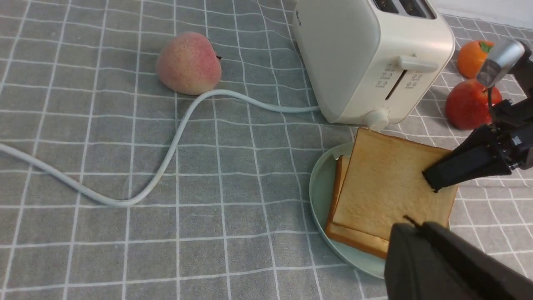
In a horizontally flipped, selfie-style version of this photo, is the plate at <358, 258> on the right or left?
=> left
With x increasing rightward in the image, would sorting the list [the fuzzy pink peach, the orange persimmon] by ascending x leave it unchanged?
=> yes
Would pushing the orange persimmon to the right, as seen from the camera, move it toward the fuzzy pink peach?
=> no
